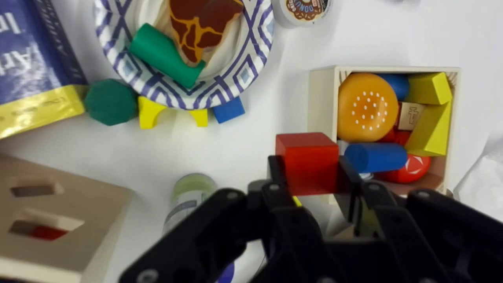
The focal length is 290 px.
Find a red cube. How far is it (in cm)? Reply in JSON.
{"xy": [310, 169], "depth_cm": 15.7}
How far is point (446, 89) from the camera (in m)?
0.280
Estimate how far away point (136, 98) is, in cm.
25.7
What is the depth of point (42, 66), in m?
0.225
